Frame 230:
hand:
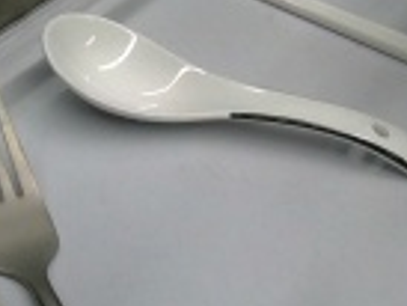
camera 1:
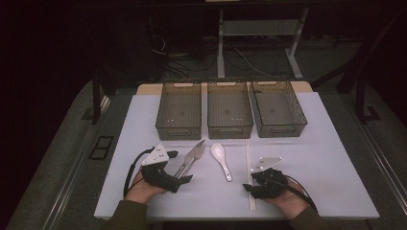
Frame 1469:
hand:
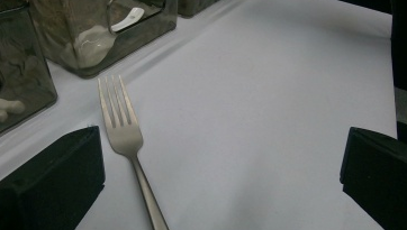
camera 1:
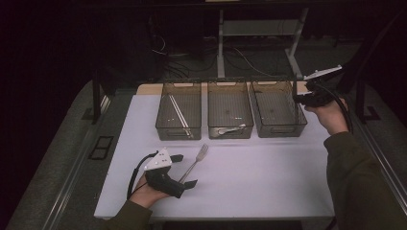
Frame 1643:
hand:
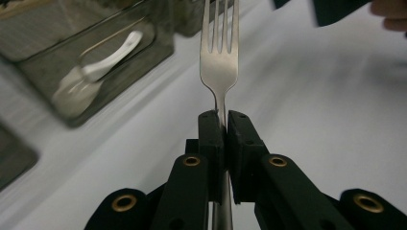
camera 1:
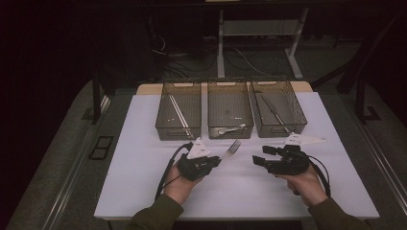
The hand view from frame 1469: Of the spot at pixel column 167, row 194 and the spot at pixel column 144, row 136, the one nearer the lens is the spot at pixel column 167, row 194.
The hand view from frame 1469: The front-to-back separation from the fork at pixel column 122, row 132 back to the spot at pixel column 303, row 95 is 3 inches.
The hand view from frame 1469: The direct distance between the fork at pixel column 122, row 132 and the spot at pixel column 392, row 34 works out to 18 inches.
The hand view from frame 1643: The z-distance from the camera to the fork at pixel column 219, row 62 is 5 inches.
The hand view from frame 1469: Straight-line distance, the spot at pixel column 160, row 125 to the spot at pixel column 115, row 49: 4 inches.
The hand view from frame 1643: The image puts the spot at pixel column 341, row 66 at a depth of 10 inches.
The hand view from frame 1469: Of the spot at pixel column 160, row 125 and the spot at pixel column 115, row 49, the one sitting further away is the spot at pixel column 115, row 49.
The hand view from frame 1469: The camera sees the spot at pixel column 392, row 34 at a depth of 16 inches.
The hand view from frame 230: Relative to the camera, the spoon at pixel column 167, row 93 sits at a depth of 9 inches.
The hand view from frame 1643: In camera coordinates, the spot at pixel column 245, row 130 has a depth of 3 inches.
